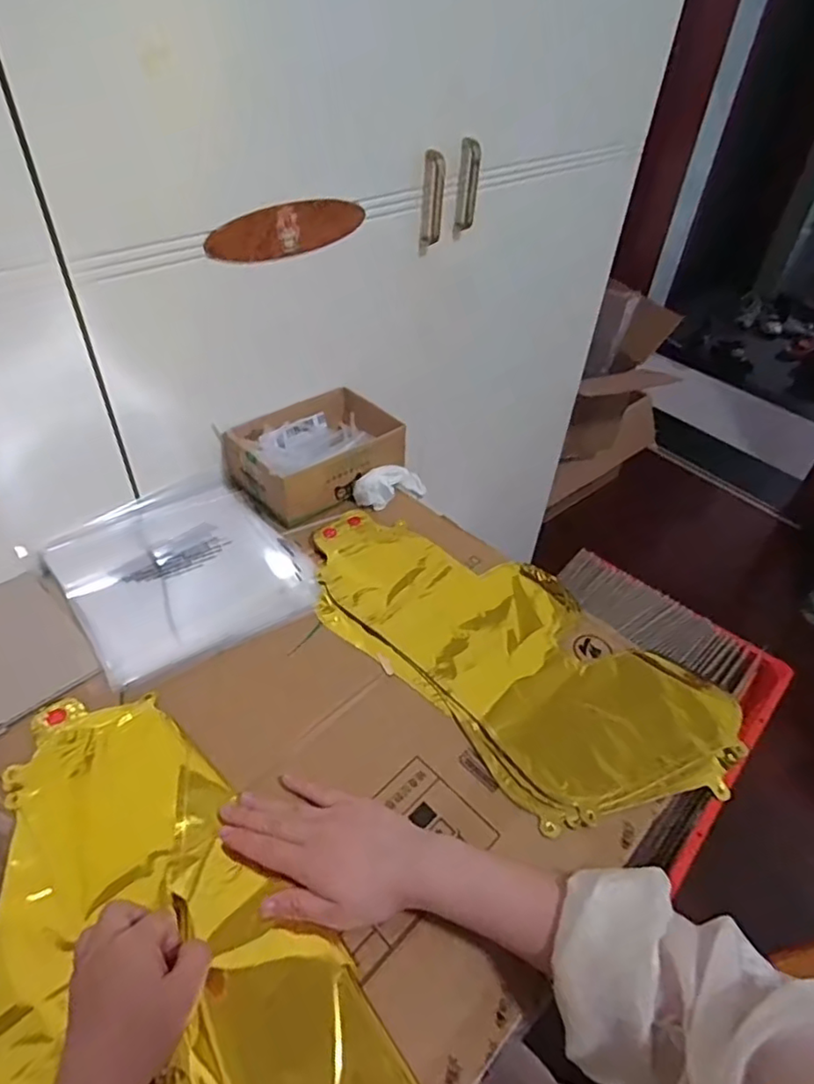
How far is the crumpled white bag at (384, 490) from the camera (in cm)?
76.4
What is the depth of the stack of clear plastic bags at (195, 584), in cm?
64.8
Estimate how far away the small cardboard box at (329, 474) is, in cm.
75.9
